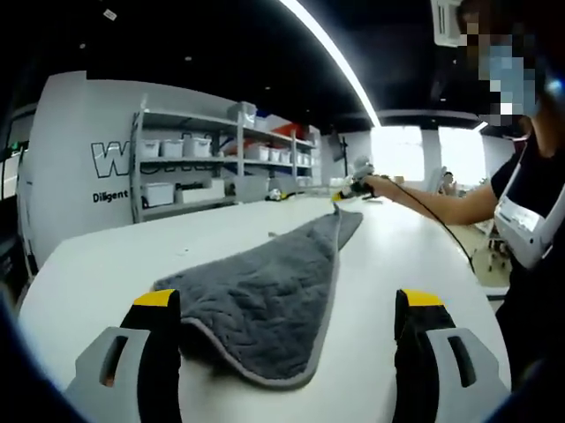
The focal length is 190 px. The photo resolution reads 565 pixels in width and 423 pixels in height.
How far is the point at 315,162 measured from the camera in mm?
5171

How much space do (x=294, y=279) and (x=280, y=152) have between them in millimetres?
3486

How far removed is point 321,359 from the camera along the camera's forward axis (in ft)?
0.403

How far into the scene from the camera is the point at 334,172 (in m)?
5.917

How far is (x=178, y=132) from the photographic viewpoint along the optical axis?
2325mm

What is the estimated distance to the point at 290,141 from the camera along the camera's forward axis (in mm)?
3883

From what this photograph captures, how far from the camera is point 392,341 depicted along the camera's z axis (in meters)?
0.127

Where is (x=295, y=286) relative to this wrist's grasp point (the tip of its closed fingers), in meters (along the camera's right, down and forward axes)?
(0.015, 0.054, 0.116)

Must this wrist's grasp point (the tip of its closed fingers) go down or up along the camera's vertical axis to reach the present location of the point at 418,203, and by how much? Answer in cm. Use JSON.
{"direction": "up", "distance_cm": 7.1}

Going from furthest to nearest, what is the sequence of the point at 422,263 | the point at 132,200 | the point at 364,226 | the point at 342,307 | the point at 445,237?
the point at 132,200, the point at 364,226, the point at 445,237, the point at 422,263, the point at 342,307

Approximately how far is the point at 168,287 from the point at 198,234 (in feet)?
1.094

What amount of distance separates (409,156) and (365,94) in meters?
3.122

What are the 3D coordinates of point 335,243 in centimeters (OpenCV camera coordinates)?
(10.8, 7.3, 39.7)

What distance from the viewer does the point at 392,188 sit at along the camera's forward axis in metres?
0.501

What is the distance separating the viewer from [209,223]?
27.57 inches

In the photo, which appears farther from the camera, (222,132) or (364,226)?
(222,132)

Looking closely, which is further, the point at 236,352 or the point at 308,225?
the point at 308,225

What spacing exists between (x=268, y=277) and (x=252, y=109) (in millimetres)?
3157

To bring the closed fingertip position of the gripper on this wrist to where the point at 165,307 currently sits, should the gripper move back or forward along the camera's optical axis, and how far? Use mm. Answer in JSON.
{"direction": "back", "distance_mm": 48}

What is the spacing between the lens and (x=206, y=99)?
265.9 cm

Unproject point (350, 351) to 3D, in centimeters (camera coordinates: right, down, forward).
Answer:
(5.8, 12.9, 12.9)

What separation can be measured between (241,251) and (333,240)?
20.9 cm

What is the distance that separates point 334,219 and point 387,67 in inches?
142.11

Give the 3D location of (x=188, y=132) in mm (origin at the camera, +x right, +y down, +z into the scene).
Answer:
(-1531, -1218, 2465)

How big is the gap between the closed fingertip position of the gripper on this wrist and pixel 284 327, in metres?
0.078

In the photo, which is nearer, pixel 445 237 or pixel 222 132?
pixel 445 237

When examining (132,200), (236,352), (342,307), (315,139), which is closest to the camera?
(236,352)
